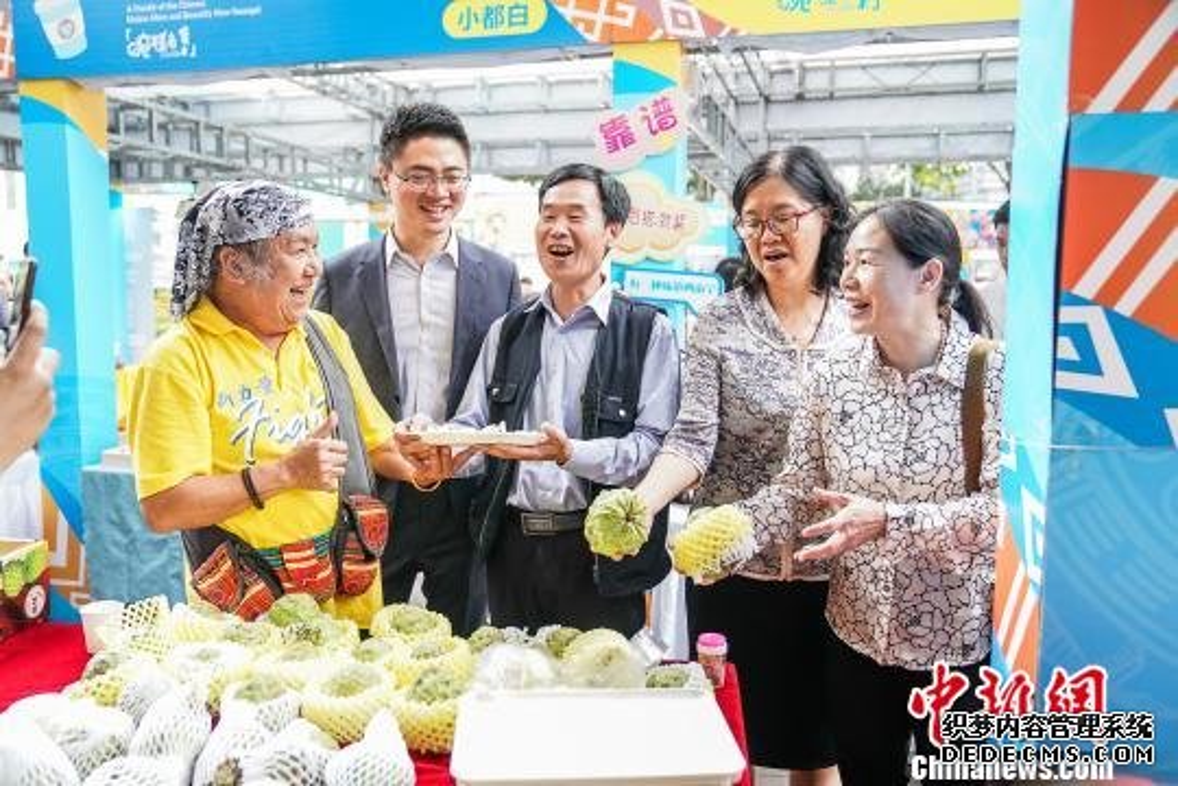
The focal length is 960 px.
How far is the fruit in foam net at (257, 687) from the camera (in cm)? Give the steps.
Opposite edges: (234, 694), (286, 687)
Actual size ≈ 9.7 cm
Size in the image = sqrt((286 - 234)^2 + (694 - 687)^2) = 52 px
Distance = focal length * actual size / size in the image = 960 * 9.7 / 52 = 179.1 cm
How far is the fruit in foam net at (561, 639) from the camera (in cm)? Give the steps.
Opposite edges: (573, 627), (549, 654)
Actual size ≈ 7.7 cm
Size in the image = sqrt((573 - 549)^2 + (654 - 627)^2) = 36 px
Distance = focal length * actual size / size in the image = 960 * 7.7 / 36 = 205.3 cm
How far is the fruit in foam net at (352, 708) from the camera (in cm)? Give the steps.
Opposite edges: (378, 666), (319, 727)
Actual size ≈ 15.0 cm
Size in the image = sqrt((378 - 319)^2 + (727 - 666)^2) = 85 px
Distance = focal length * actual size / size in the image = 960 * 15.0 / 85 = 169.4 cm
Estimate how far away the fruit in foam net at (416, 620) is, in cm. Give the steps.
Opposite edges: (369, 629), (453, 634)
Actual size ≈ 18.2 cm
Size in the image = sqrt((453 - 369)^2 + (634 - 629)^2) = 84 px
Distance = focal length * actual size / size in the image = 960 * 18.2 / 84 = 208.0 cm
